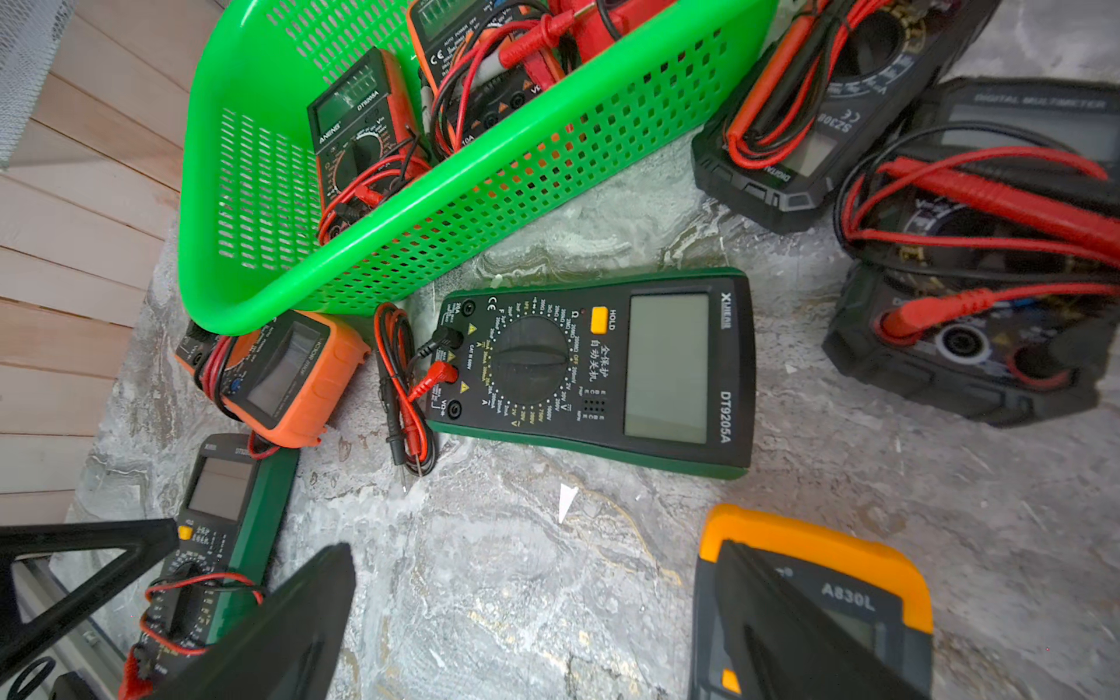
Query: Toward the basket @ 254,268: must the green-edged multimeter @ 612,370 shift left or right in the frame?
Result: left
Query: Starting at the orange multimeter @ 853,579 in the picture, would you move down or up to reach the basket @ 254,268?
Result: up
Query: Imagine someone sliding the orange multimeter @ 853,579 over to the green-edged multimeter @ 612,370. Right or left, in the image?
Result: left
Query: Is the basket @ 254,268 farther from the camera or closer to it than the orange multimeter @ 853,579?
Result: farther
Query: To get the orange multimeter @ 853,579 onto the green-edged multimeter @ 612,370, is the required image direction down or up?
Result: up
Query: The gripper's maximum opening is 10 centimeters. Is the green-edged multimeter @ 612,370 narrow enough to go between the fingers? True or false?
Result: true
